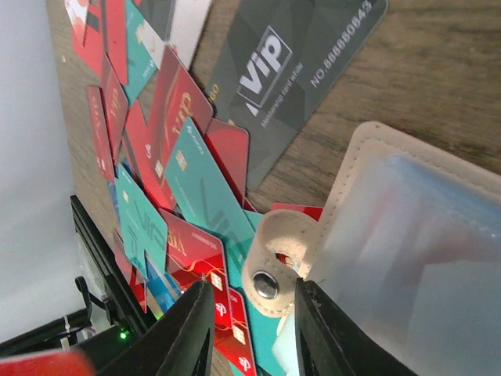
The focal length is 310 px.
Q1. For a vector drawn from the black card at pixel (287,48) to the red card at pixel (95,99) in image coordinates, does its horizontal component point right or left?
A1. Left.

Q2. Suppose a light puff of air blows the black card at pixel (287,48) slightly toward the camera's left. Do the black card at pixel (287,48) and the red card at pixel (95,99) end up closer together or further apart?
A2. Closer together.

